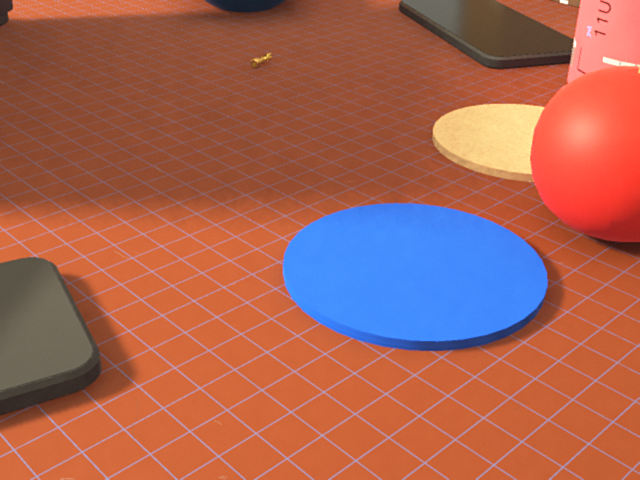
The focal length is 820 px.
From the camera, how far is the phone at pixel [491, 32] (meters)? Roughly is fine.
Answer: 0.57
Camera-wise, pixel [285, 235] or pixel [26, 303], which is closer?
Answer: pixel [26, 303]
Quick one: depth of pixel [143, 104] (meters)? Roughly is fine.
Answer: 0.46
